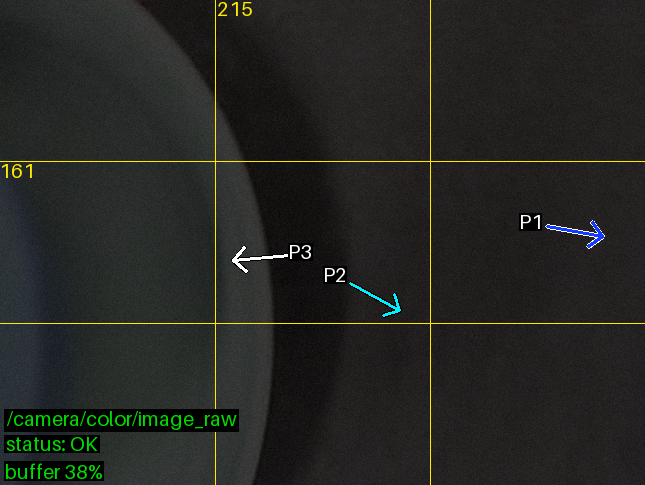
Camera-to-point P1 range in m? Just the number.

0.217

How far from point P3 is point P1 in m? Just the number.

0.078

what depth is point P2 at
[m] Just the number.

0.222

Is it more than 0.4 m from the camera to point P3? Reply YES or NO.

NO.

